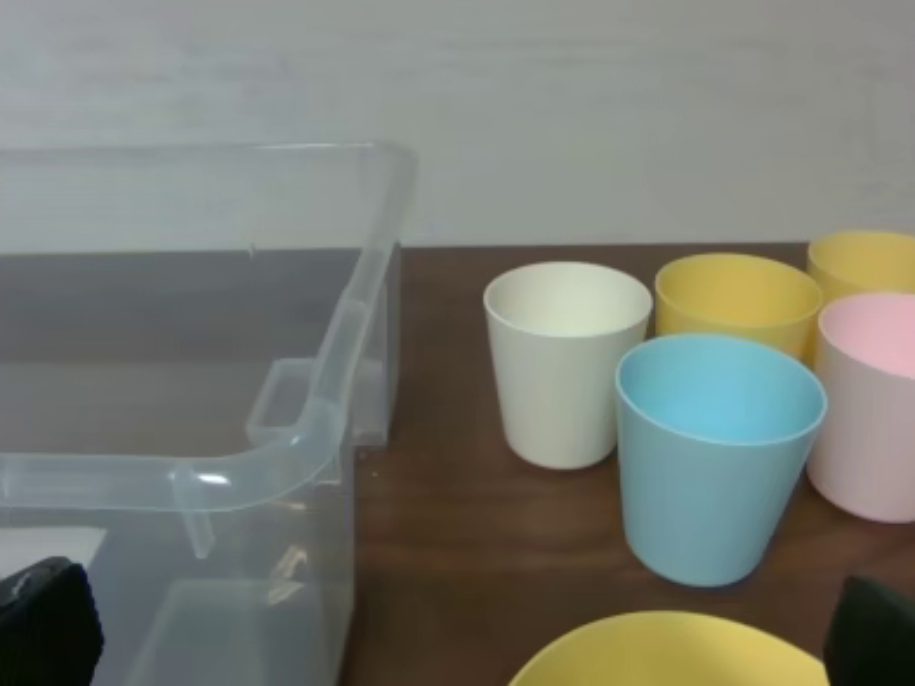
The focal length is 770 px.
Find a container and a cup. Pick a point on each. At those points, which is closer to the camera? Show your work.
Container: pixel (50, 354), depth ≈ 46.3 cm
Cup: pixel (722, 399), depth ≈ 32.1 cm
Comparison: 32.1 < 46.3
Closer to the camera: cup
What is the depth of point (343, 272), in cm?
43.5
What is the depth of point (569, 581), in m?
0.32
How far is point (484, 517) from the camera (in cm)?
34.9
